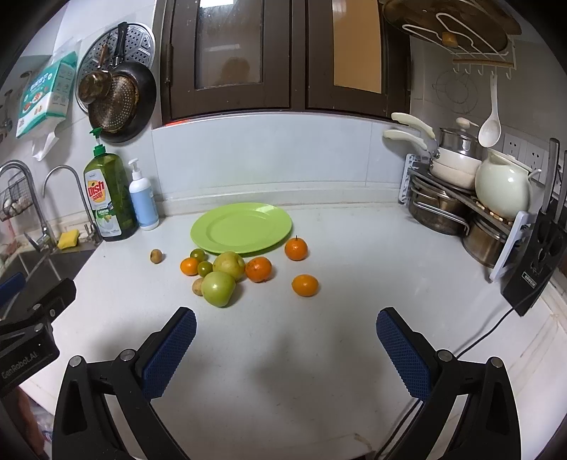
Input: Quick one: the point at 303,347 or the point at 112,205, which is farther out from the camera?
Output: the point at 112,205
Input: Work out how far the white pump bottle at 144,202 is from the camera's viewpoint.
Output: 45 cm
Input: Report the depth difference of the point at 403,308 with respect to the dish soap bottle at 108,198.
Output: -9 cm
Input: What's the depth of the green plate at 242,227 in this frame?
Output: 49 cm
